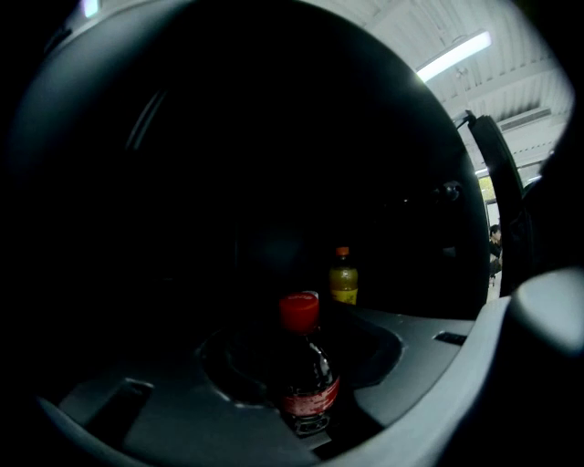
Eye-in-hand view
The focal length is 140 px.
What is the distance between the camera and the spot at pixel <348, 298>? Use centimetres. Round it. 25 centimetres
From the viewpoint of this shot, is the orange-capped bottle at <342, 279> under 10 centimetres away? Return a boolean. false
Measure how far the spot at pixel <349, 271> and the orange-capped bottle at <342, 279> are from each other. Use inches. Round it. 1 inch
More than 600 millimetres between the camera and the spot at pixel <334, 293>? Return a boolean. false
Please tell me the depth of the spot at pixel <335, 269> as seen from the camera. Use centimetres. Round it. 27 centimetres
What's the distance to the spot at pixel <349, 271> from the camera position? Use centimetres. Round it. 27 centimetres
